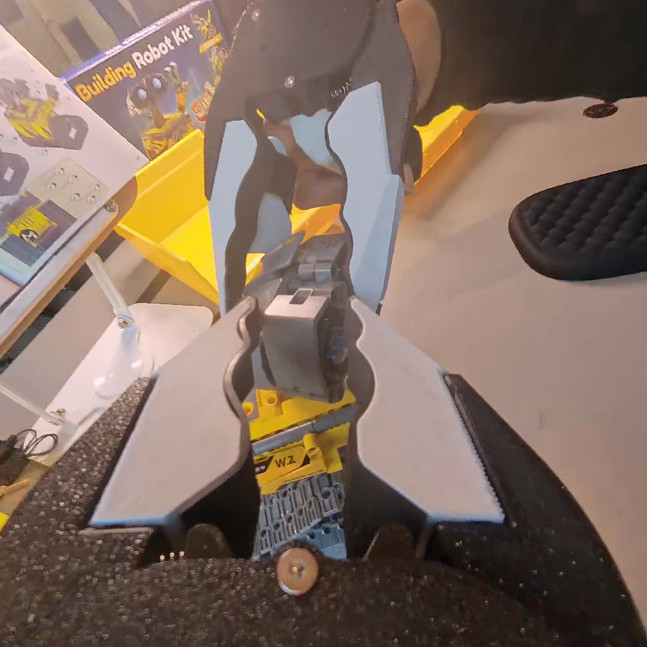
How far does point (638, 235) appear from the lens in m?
0.333

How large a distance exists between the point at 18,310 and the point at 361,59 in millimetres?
286

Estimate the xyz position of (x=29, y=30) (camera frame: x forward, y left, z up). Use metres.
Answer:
(0.493, 0.397, 0.393)

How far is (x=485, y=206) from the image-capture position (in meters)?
0.443

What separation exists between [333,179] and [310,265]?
0.269 ft

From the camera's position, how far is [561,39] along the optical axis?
0.751 feet

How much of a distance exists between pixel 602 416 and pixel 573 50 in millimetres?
238

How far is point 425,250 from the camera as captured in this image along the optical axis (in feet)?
1.391

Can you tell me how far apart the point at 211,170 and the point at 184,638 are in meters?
0.193

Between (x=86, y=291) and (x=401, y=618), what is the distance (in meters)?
0.665

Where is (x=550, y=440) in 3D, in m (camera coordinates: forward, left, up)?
(0.266, -0.163, -0.085)

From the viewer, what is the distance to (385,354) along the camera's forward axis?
103mm

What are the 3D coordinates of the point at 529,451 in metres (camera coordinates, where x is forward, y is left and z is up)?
(0.076, -0.042, -0.027)

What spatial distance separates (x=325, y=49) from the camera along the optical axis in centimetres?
16.2

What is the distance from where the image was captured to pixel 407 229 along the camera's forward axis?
0.457 m

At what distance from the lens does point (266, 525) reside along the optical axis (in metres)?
0.199

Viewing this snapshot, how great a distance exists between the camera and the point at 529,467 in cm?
7.2
